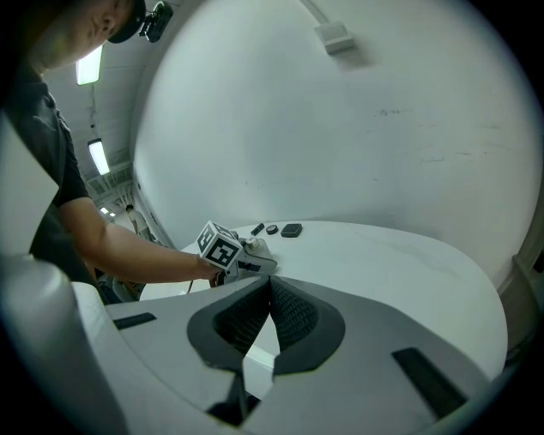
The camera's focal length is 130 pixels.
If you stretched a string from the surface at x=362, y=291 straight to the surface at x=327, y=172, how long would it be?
13.8in

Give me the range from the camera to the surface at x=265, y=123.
16.0in

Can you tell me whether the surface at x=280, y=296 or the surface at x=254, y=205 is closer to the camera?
the surface at x=280, y=296

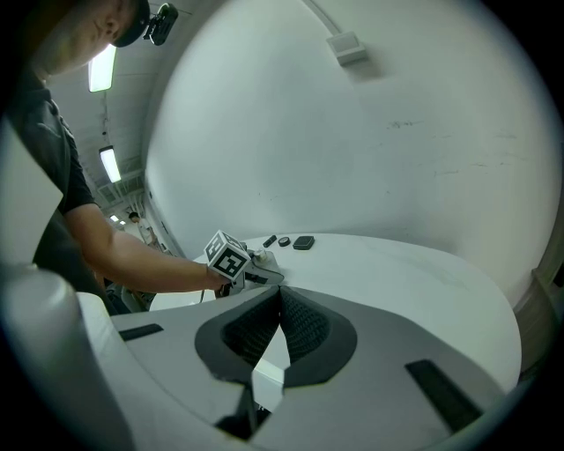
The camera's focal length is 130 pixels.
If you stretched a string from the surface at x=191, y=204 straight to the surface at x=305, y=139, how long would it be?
44.3in

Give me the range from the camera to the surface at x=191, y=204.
41.9in

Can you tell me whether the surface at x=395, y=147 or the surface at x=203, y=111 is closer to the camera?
the surface at x=395, y=147

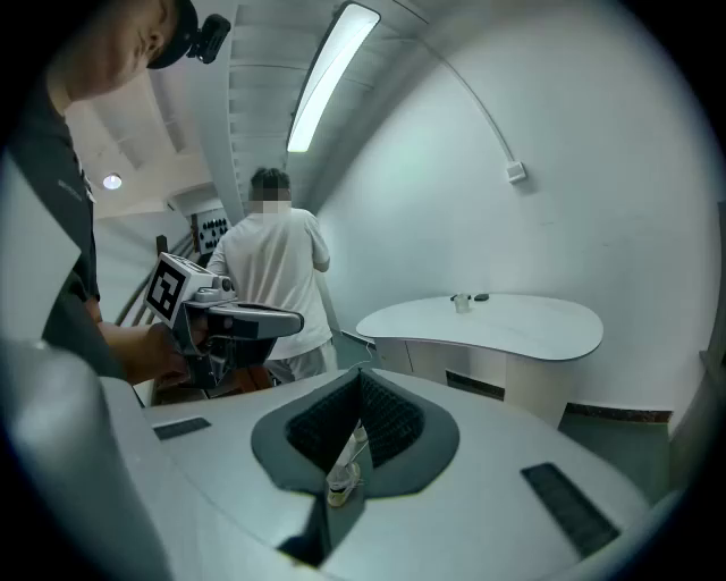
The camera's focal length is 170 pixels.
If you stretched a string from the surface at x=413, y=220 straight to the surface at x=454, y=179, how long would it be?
16.0in

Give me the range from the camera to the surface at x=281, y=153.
59.1in

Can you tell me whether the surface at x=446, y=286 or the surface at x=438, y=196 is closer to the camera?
the surface at x=438, y=196

